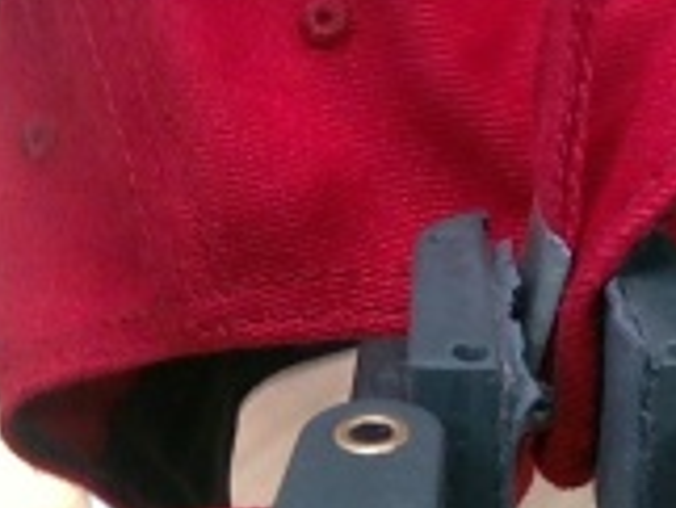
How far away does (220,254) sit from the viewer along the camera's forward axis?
0.384ft

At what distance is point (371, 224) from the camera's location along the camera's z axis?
0.386 ft

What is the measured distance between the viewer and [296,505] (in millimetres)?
64

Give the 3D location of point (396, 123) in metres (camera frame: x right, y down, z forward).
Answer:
(0.008, -0.017, 0.120)

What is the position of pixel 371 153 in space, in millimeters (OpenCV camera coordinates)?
(5, -13, 120)

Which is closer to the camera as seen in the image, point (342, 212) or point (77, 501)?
point (342, 212)

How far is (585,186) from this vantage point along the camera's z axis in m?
0.094

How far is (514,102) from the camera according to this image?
0.369ft

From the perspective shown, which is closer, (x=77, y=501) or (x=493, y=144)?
(x=493, y=144)

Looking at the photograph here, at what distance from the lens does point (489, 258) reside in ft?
0.327

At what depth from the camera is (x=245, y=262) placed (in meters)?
0.117

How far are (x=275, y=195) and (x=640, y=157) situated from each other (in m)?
0.046

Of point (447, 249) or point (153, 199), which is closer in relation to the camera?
point (447, 249)

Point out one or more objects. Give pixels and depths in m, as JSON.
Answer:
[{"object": "red fabric", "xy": [392, 6], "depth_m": 0.120}]

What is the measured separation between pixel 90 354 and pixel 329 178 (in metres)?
0.040

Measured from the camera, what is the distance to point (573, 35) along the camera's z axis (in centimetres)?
8.9

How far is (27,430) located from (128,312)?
0.035m

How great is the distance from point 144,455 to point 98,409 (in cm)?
1.3
